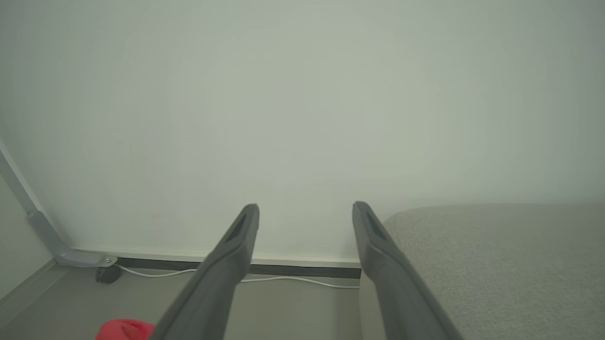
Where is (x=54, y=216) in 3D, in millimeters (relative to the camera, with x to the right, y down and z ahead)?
(-777, 92, 706)

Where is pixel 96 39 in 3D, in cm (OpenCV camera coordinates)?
(-41.2, -29.8, 45.1)

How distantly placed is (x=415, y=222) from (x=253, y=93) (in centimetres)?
38.9

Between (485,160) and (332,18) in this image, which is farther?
(485,160)

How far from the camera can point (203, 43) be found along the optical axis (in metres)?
0.439

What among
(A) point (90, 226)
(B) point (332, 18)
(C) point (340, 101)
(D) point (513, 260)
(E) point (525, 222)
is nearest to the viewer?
(D) point (513, 260)

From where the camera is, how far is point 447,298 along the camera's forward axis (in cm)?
24.8

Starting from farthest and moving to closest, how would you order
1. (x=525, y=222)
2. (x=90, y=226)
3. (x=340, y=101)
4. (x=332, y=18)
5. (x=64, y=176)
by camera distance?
(x=90, y=226)
(x=64, y=176)
(x=340, y=101)
(x=332, y=18)
(x=525, y=222)

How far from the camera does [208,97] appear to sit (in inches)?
19.32

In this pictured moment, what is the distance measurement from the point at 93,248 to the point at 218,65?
760 millimetres

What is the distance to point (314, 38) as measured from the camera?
0.416 m

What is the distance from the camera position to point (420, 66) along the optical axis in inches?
16.58

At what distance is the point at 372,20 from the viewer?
0.392 metres

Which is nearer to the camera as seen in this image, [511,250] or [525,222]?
[511,250]

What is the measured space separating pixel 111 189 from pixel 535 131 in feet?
3.351

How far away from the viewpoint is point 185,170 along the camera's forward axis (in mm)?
583

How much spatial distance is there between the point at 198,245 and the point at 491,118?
803mm

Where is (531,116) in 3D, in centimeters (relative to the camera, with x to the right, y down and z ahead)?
(45.3, -13.9, 43.9)

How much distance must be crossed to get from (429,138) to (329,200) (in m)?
0.260

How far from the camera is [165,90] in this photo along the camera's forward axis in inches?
19.36

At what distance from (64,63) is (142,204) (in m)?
0.366

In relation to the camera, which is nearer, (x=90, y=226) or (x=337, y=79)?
(x=337, y=79)

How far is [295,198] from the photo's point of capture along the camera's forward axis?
59.3 centimetres
